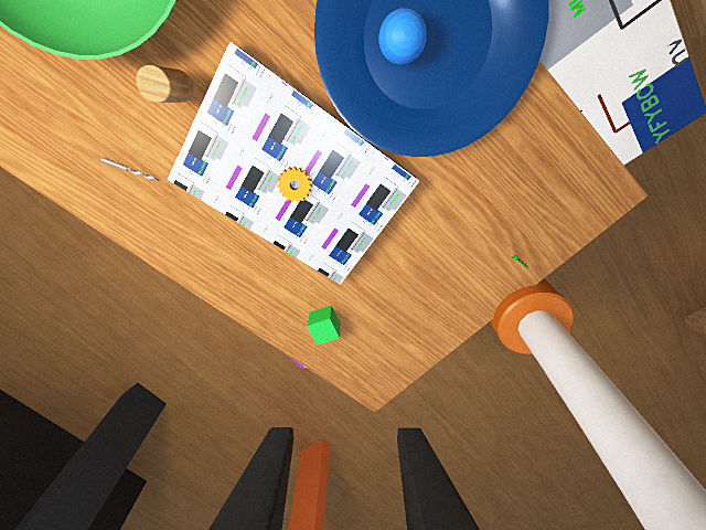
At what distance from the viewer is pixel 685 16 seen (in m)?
0.479

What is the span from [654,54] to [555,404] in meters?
1.437

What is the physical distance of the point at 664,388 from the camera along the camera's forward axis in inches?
53.92

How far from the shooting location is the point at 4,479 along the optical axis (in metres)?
1.278

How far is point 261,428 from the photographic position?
4.905 feet

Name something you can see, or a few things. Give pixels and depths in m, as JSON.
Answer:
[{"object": "plate", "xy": [445, 80], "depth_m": 0.325}, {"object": "book", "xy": [276, 138], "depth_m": 0.331}, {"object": "cylinder", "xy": [164, 84], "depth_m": 0.291}, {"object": "gear", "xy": [290, 189], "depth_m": 0.343}, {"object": "ball", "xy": [403, 36], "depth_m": 0.278}, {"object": "block", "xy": [323, 325], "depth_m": 0.413}]

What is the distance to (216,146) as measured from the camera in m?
0.335

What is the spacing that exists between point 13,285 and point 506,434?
1.958 m

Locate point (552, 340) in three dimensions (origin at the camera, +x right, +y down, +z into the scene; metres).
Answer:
(0.208, 0.079, 0.367)

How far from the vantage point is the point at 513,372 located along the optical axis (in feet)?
4.415

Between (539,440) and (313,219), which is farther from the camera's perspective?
(539,440)

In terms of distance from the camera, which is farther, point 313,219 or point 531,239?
point 531,239

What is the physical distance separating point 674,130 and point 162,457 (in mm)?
1980

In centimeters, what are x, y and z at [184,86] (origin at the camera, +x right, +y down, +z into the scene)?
(-15.2, -16.1, 31.6)

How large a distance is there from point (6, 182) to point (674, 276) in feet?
7.001

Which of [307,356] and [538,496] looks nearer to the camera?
[307,356]

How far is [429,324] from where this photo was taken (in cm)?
44.7

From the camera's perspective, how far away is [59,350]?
1327mm
